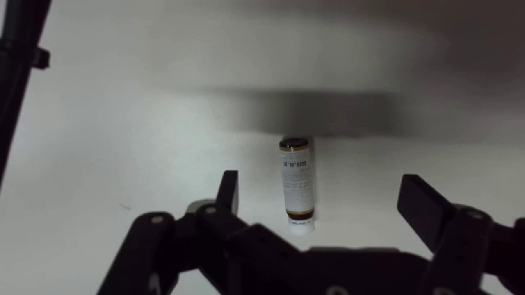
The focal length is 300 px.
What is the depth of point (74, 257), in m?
0.293
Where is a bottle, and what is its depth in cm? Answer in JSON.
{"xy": [297, 180], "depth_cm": 24.9}
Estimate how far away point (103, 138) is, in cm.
26.7
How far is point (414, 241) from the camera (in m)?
0.268
